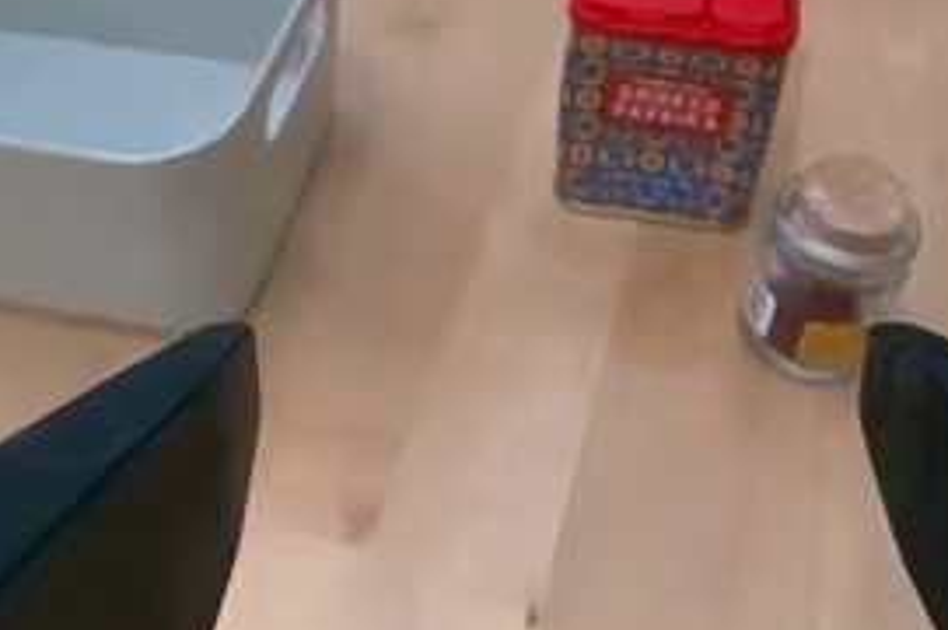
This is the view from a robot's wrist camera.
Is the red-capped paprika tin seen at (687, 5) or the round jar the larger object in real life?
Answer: the red-capped paprika tin
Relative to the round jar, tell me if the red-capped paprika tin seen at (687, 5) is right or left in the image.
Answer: left
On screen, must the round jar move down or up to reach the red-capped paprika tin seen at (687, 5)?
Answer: up
